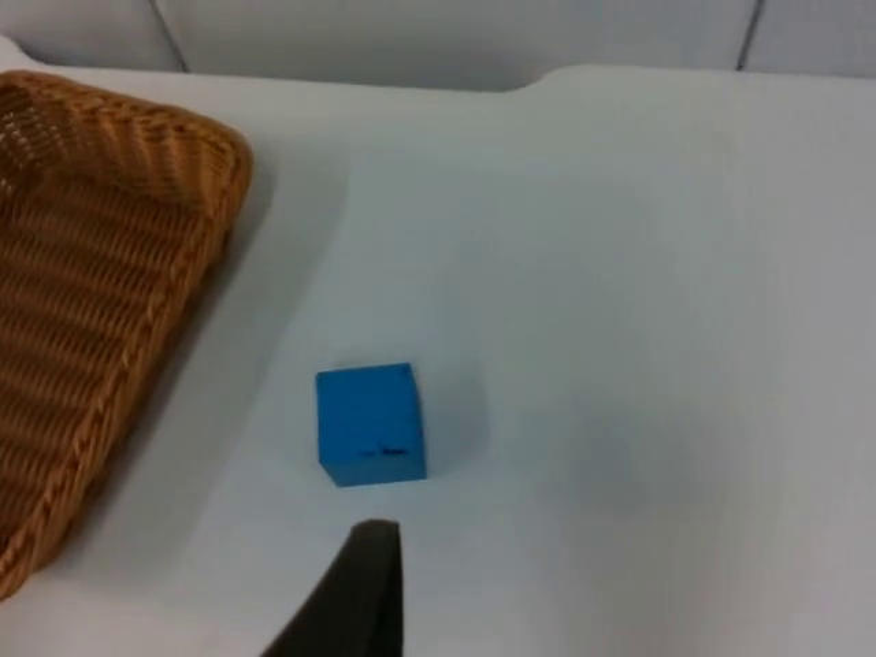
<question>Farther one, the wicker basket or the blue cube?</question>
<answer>the wicker basket</answer>
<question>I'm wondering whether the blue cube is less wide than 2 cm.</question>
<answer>no</answer>
